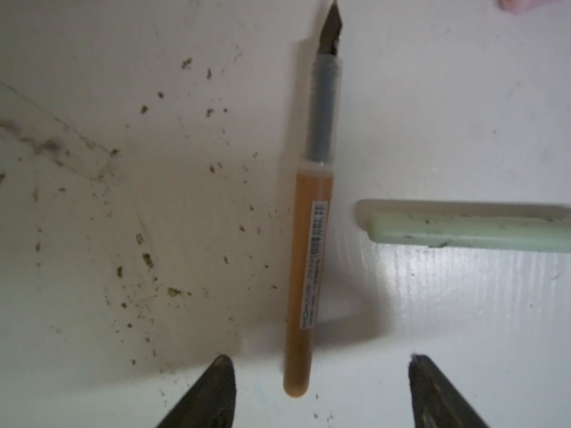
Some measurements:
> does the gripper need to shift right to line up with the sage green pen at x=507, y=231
Yes.
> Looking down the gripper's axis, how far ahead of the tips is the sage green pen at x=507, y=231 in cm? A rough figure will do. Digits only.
2
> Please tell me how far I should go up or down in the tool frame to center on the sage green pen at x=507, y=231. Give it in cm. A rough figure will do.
up 4
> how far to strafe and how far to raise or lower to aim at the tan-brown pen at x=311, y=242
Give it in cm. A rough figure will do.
left 0; up 4
